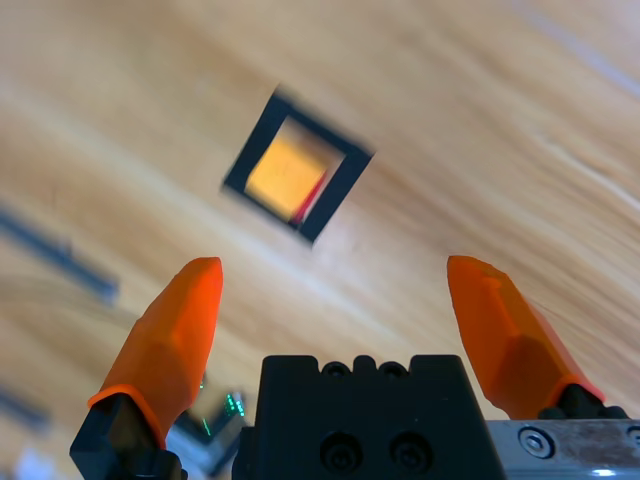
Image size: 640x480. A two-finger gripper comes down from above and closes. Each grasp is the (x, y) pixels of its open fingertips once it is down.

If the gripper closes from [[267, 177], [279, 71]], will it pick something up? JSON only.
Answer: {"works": false, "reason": "finger_hits_object"}

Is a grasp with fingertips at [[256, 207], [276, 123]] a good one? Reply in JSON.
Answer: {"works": true}

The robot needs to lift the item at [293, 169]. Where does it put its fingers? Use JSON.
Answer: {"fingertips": [[258, 152], [323, 200]]}

